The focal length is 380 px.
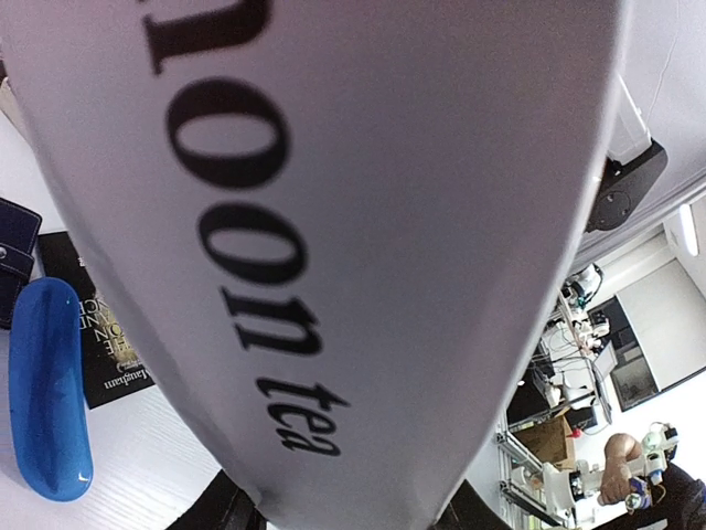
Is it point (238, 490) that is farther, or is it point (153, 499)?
point (153, 499)

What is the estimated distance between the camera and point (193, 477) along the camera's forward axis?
26.5cm

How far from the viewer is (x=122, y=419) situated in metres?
0.247

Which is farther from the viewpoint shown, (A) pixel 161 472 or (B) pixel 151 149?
(A) pixel 161 472

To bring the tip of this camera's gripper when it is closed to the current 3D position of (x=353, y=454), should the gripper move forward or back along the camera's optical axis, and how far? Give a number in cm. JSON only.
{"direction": "back", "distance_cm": 3.4}

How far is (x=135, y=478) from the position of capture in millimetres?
228

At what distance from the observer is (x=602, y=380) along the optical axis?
6.629 ft

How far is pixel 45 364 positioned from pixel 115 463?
0.092 meters

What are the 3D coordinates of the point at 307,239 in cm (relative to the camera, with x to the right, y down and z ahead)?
(-0.4, -0.2, 4.2)

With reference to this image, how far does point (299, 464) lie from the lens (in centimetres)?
6.4

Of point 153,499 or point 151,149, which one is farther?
point 153,499

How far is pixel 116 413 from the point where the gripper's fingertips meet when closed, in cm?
24.8

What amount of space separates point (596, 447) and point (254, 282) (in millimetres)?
4132

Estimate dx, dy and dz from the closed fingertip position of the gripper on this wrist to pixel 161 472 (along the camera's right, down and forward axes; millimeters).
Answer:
(-149, 122, 154)

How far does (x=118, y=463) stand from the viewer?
225 millimetres

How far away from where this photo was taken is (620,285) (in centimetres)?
378.7

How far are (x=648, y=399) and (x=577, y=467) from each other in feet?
13.012

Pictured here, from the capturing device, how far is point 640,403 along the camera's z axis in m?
3.257

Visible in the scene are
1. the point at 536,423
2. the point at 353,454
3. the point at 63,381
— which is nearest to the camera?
the point at 353,454

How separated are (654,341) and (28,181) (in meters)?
5.165

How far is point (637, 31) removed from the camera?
0.386 m

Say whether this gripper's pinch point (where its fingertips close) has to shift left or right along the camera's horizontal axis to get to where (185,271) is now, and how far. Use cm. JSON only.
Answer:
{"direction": "left", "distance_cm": 2.2}

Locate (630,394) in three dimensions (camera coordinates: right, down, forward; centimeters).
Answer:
(341.4, 162.4, 336.6)

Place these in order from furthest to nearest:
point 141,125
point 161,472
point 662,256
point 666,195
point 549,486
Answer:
point 662,256 → point 549,486 → point 666,195 → point 161,472 → point 141,125

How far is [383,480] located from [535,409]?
2.923m

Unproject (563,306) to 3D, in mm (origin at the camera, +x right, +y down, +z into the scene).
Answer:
(1686, 370, 2536)
